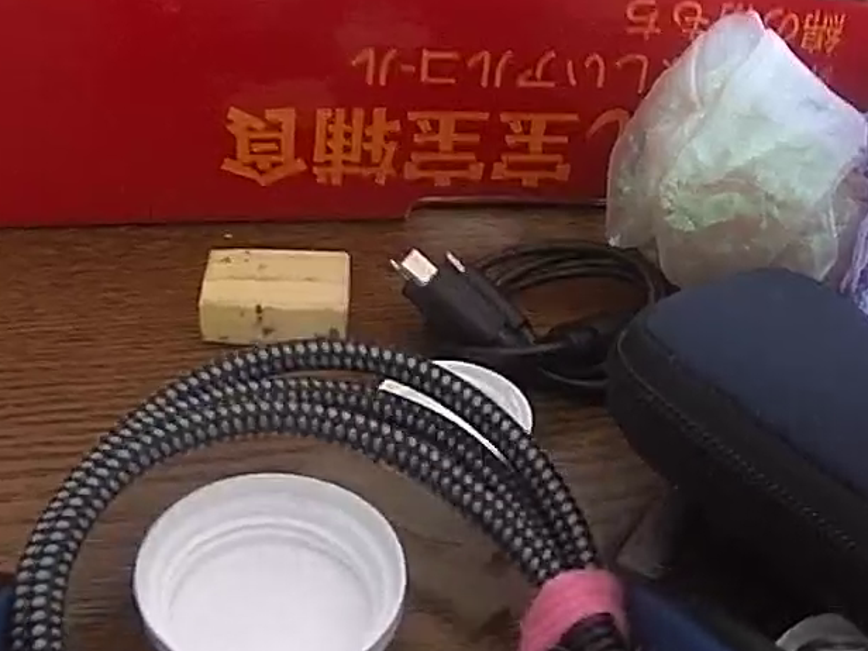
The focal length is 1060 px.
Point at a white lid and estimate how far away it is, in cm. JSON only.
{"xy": [271, 613], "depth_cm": 15.4}
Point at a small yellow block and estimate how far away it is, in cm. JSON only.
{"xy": [274, 293], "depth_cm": 22.0}
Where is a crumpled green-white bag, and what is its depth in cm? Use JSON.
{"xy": [743, 152], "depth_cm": 19.3}
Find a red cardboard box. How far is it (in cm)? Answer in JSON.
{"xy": [341, 96], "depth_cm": 24.0}
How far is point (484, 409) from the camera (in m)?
0.158
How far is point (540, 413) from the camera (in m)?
0.205
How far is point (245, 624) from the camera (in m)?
0.153
